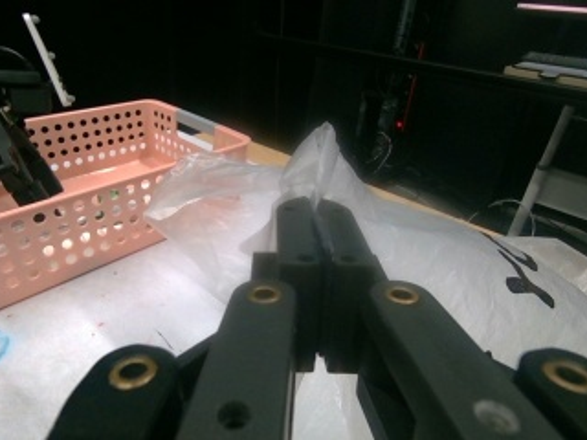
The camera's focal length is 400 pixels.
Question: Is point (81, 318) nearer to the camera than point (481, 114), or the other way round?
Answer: Point (81, 318)

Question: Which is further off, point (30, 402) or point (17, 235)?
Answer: Point (17, 235)

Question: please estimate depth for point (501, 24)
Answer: ~1648mm

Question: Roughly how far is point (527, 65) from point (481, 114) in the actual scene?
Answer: ~600mm

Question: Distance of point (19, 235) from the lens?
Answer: ~282mm

